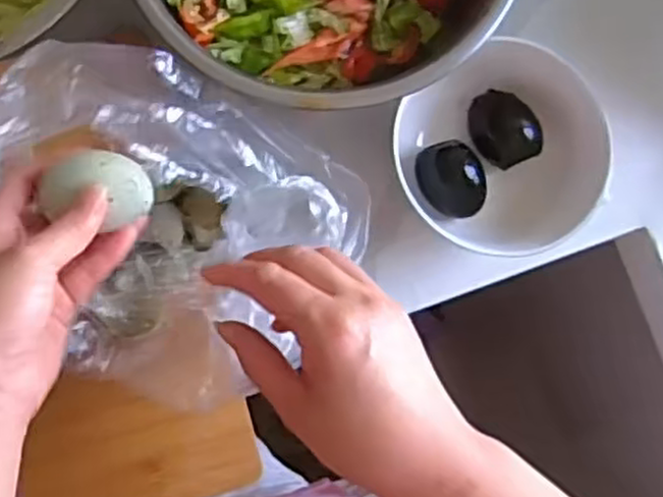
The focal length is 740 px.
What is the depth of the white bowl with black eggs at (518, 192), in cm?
50.2
